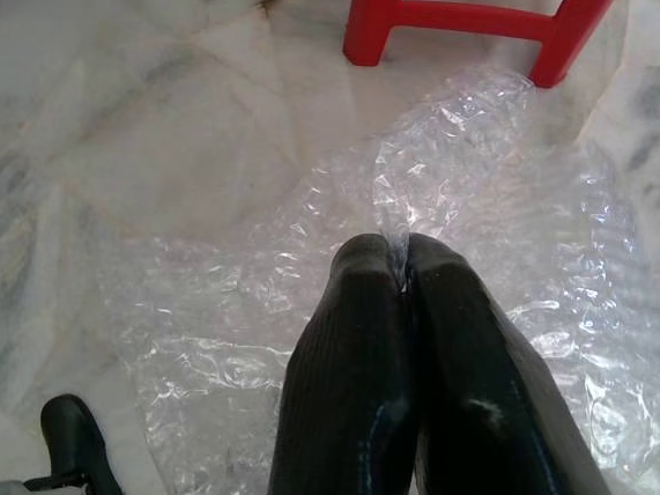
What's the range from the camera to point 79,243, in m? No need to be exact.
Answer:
0.71 metres
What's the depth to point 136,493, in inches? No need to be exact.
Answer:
26 inches
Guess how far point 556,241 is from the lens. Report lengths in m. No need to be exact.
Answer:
0.12 metres
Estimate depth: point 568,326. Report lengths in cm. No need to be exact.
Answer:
11 centimetres
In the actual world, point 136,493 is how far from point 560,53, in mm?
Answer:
865 millimetres
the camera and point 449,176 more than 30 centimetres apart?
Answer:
No
